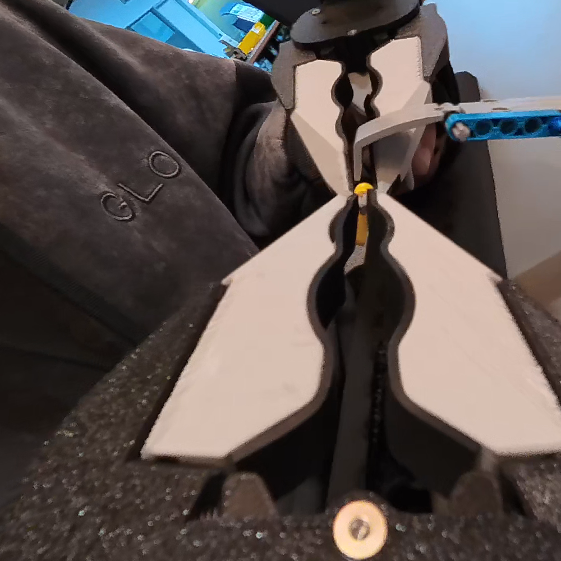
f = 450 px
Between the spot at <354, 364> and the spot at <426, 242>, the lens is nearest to the spot at <426, 242>.
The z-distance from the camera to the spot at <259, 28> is 4.02 metres.
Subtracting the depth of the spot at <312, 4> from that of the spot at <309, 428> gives -1.10 metres.
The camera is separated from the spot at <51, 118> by 0.31 metres.
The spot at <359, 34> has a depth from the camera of 0.22 metres.
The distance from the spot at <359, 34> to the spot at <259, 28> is 4.39 metres.
